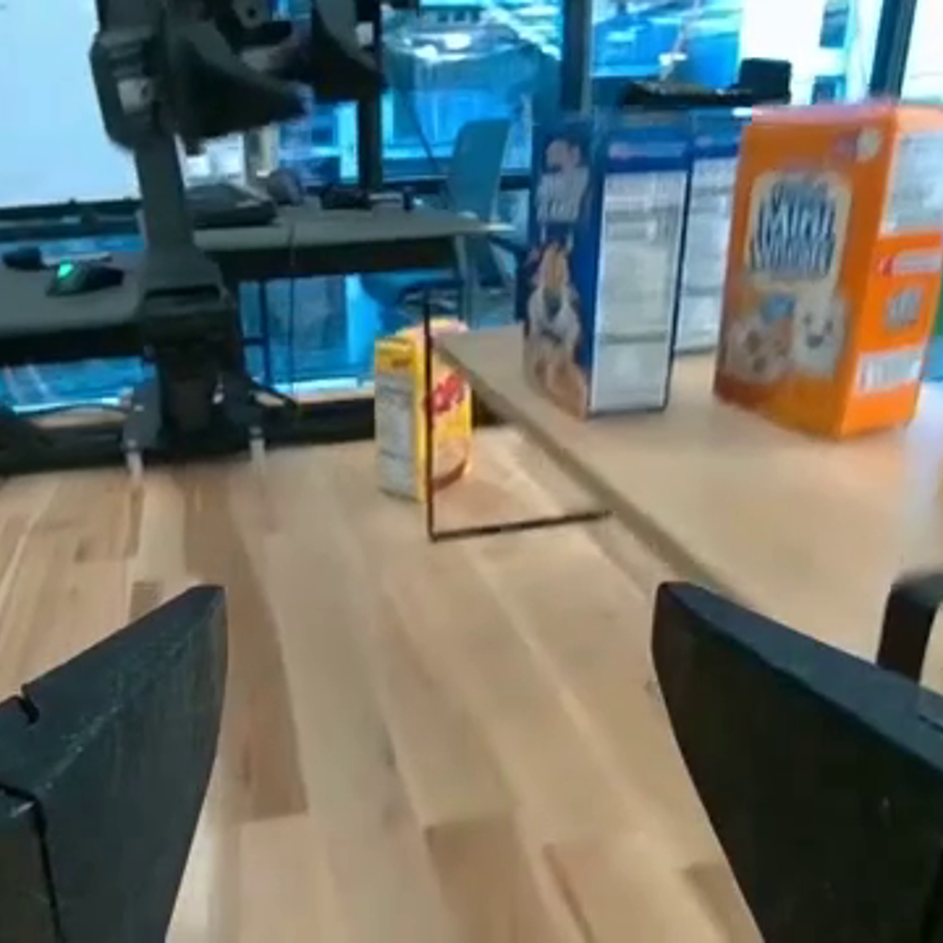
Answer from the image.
**gap between jaw tips and the blue cereal box at (611,158) in centimeters?**
About 27.8 cm

